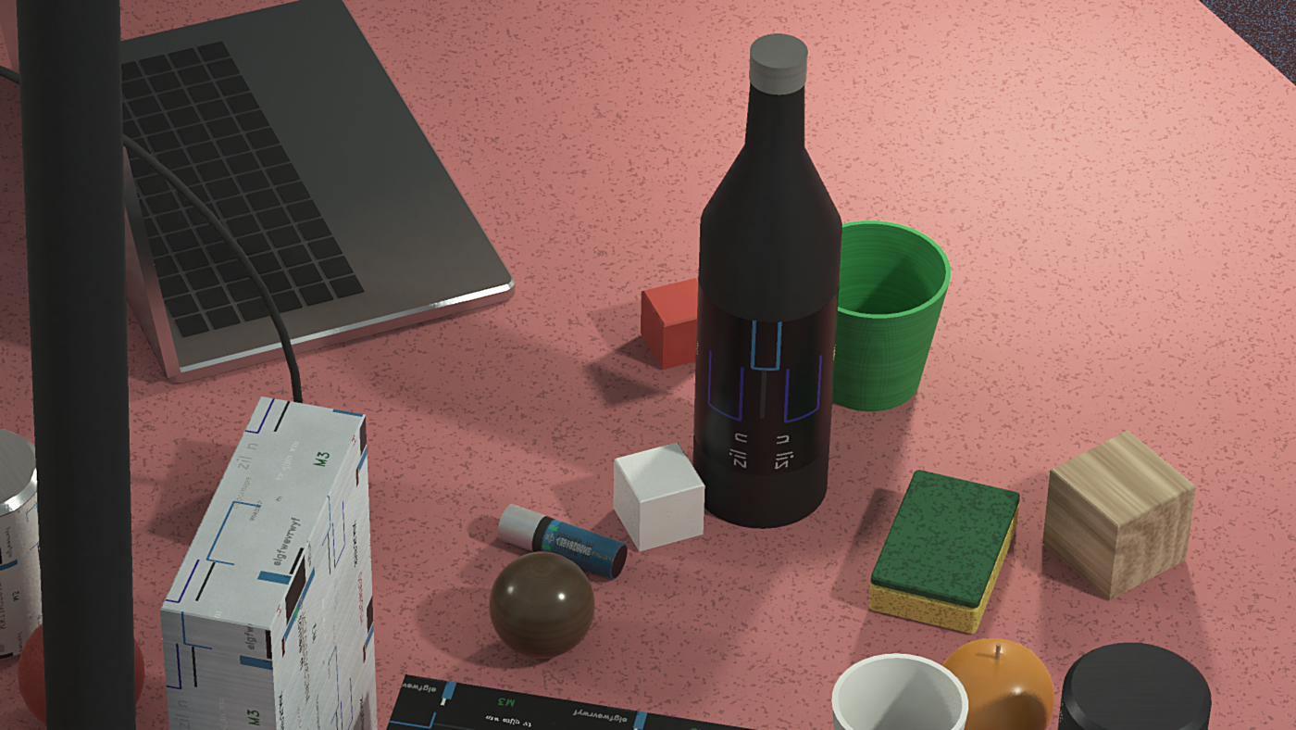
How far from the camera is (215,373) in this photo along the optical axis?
2.429 m

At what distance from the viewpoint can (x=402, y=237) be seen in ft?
8.235

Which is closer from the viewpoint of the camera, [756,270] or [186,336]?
[756,270]

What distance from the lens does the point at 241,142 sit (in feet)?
8.450

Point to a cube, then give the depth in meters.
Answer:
(1118, 514), 2.272 meters

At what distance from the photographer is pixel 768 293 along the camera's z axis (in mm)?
2230

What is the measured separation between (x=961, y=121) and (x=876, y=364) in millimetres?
290

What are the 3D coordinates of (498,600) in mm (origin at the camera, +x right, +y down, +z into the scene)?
(-79, 125, 2235)

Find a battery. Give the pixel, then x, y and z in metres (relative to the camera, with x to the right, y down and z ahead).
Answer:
(562, 541), at (-0.047, 0.096, 2.305)

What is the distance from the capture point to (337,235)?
251.0 centimetres

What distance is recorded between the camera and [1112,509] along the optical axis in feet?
7.465

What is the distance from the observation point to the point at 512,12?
106.41 inches

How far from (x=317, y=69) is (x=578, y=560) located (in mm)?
471

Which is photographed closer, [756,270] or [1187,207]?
[756,270]

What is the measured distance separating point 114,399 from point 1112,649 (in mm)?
563

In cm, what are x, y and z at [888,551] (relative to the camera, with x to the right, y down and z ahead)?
(13.0, 10.1, 229.1)

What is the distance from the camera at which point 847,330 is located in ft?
7.765

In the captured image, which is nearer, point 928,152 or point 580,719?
point 580,719

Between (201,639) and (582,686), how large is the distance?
1.072 ft
